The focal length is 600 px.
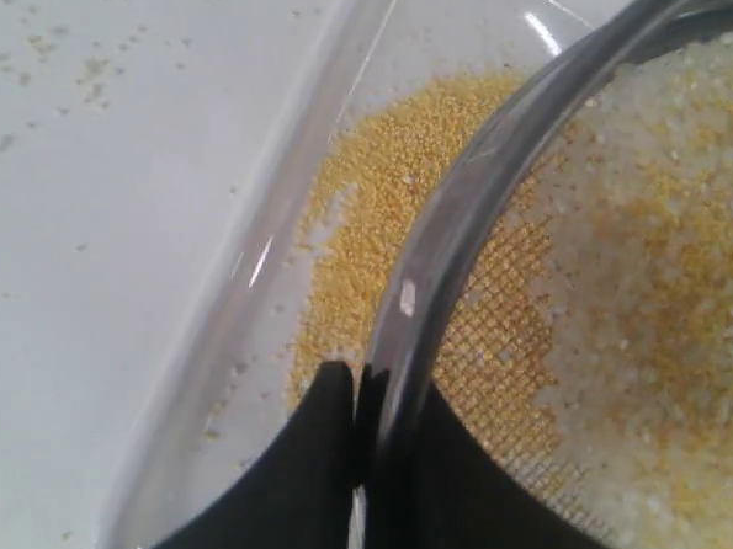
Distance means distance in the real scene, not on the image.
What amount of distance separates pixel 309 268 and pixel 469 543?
0.402 ft

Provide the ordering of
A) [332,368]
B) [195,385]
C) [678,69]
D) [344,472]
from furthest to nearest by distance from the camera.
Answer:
[195,385]
[678,69]
[332,368]
[344,472]

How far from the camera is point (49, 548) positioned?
15.5 cm

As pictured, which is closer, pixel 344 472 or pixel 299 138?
pixel 344 472

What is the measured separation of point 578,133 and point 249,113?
9.2cm

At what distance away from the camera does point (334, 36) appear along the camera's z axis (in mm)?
187

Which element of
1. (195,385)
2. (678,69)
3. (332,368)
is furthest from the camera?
(195,385)

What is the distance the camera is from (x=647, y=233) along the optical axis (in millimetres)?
149

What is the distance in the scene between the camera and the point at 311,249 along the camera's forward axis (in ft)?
0.59

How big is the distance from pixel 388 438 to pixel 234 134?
11.6cm

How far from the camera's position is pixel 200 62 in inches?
6.83

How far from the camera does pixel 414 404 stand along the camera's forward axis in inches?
3.72

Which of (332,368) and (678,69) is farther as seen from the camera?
(678,69)

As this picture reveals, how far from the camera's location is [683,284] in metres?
0.15

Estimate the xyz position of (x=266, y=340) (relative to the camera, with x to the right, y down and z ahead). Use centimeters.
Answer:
(-2.9, 1.9, 17.5)

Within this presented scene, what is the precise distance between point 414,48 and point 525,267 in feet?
0.29

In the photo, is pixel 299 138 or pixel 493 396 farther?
pixel 299 138

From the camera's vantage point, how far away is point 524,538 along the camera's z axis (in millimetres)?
65

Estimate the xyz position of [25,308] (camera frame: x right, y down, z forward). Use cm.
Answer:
(-8.7, 0.8, 15.6)

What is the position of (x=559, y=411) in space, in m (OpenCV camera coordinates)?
(0.047, 0.033, 0.150)

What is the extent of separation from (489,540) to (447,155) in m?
0.15

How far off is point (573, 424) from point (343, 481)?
0.289 ft

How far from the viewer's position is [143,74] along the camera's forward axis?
168 mm
